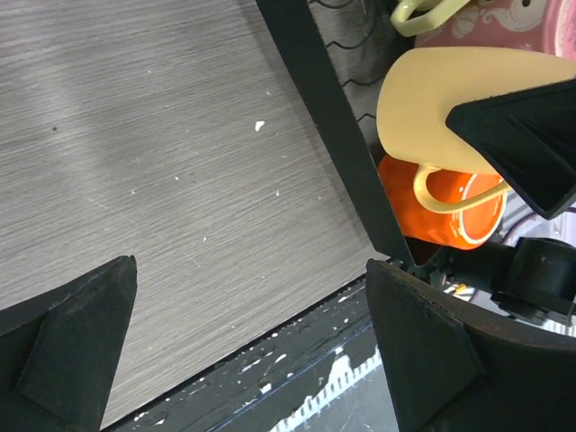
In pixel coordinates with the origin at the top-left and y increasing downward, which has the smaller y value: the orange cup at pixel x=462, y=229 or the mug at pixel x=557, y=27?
the mug
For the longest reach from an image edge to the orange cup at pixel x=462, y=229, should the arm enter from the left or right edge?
left
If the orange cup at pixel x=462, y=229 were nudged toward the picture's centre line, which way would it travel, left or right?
left
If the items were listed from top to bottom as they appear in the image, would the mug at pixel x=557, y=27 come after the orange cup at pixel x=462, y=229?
no
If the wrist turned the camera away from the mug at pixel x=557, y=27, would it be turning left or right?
left
